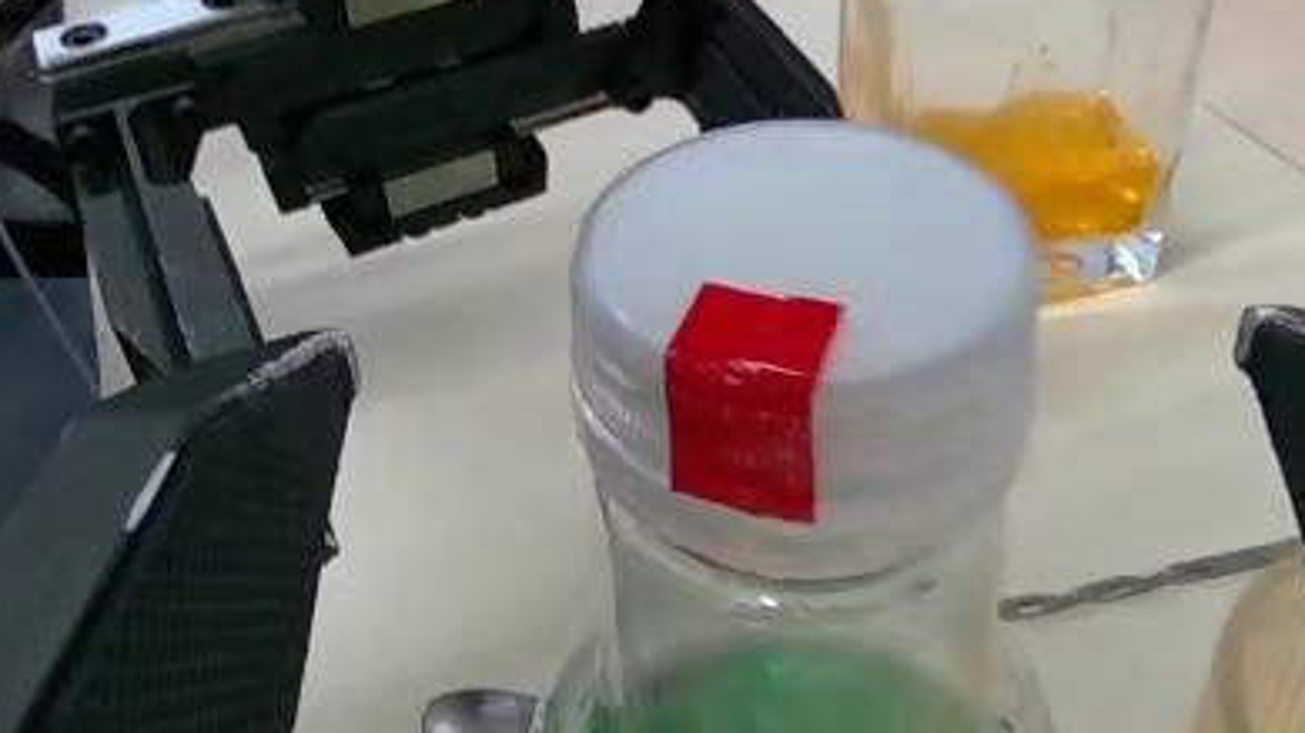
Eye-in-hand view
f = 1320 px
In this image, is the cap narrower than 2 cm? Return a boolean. false
